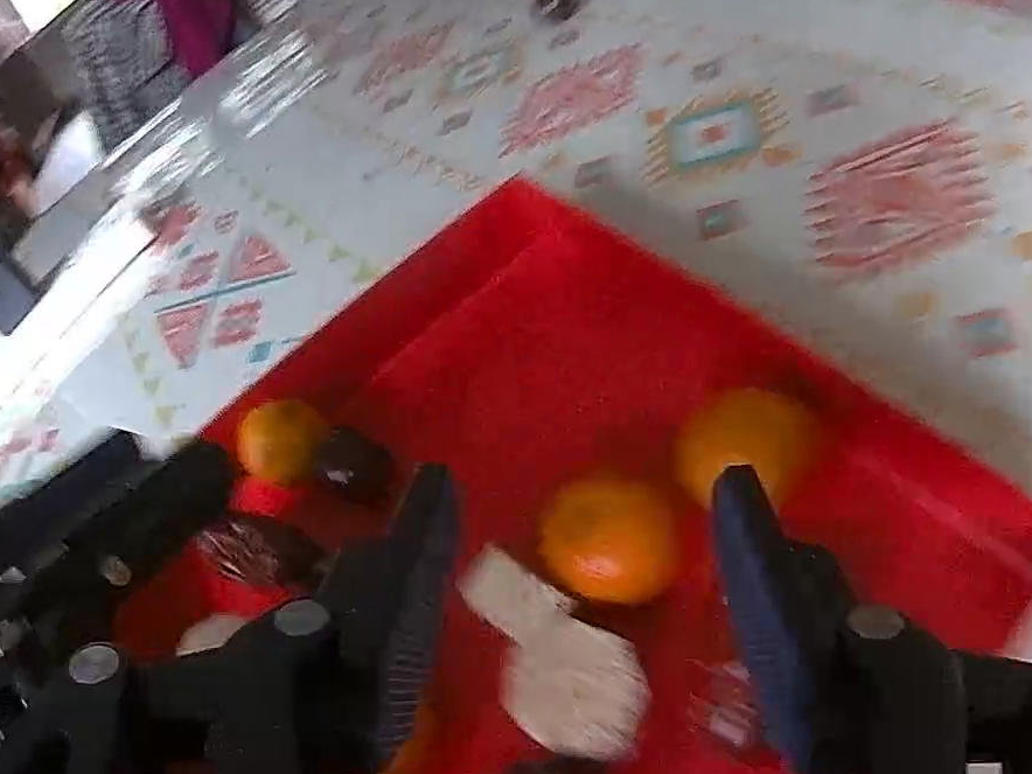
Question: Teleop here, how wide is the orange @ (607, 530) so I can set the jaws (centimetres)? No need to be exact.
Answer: 4 cm

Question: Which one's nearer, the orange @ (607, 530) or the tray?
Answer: the orange

